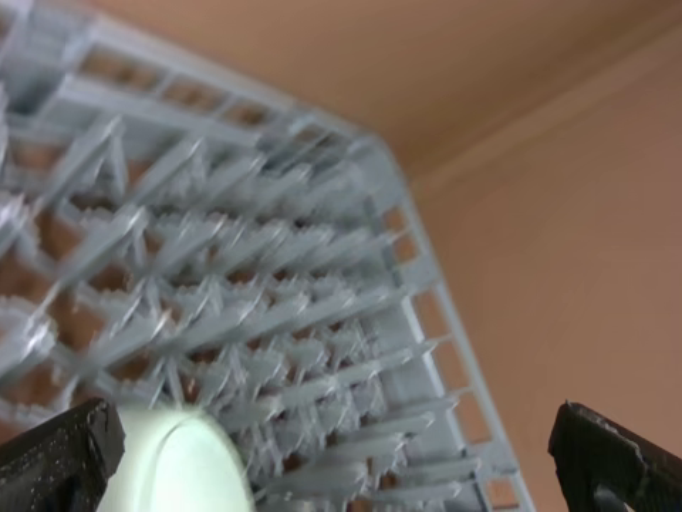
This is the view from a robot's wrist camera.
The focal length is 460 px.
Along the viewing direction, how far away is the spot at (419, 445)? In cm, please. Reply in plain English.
The distance between the lens and the spot at (419, 445) is 45.6 centimeters.
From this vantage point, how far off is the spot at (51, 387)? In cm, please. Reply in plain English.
The distance from the camera to the spot at (51, 387) is 23.1 centimeters.
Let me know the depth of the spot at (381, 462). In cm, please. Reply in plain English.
The spot at (381, 462) lies at roughly 39.8 centimeters from the camera.
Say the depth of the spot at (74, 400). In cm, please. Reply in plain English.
From where the picture was taken, the spot at (74, 400) is about 23.7 centimeters away.
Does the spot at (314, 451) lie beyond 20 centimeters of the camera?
yes
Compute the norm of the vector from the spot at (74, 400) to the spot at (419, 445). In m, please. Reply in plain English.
The estimated distance from the spot at (419, 445) to the spot at (74, 400) is 0.329 meters.
